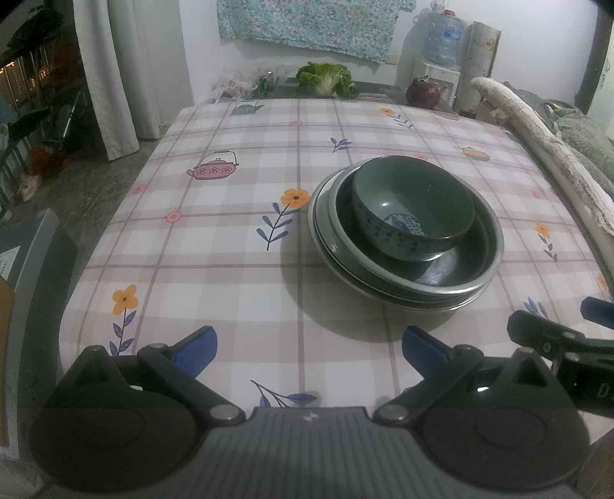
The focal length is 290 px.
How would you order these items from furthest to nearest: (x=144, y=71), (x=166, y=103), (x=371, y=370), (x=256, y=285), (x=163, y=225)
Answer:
(x=166, y=103)
(x=144, y=71)
(x=163, y=225)
(x=256, y=285)
(x=371, y=370)

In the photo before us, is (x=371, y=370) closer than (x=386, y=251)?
Yes

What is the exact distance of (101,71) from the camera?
0.908 meters

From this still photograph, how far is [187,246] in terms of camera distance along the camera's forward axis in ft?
0.940

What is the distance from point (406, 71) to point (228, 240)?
2.178 metres

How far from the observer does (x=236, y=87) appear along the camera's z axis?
1.637 m

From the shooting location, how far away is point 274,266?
0.893ft

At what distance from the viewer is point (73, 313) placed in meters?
0.224

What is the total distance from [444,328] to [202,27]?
6.759ft

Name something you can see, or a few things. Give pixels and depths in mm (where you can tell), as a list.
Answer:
- dark dish (453, 268): 259 mm
- green bowl (412, 209): 290 mm
- checked tablecloth (215, 245): 287 mm
- white curtain (115, 76): 978 mm
- water dispenser (441, 38)

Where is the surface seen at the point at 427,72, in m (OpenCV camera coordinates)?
(0.809, -1.285, 1.509)

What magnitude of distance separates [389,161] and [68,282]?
73.1 centimetres

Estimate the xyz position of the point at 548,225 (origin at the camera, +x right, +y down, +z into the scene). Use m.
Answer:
(0.377, -0.055, 0.327)

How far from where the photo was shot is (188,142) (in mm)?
433

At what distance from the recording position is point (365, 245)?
9.66 inches

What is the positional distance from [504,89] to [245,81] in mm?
1713

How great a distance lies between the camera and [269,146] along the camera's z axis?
1.355 feet

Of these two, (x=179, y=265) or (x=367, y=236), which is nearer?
(x=367, y=236)
